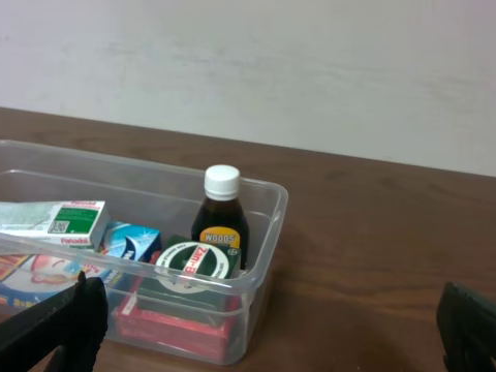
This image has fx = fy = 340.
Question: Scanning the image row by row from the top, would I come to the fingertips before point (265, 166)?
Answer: nope

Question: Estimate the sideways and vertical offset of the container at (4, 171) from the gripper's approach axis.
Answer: left: 11.1 in, down: 2.4 in

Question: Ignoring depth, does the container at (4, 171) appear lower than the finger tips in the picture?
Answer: nope

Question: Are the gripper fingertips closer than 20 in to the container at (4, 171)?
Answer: yep

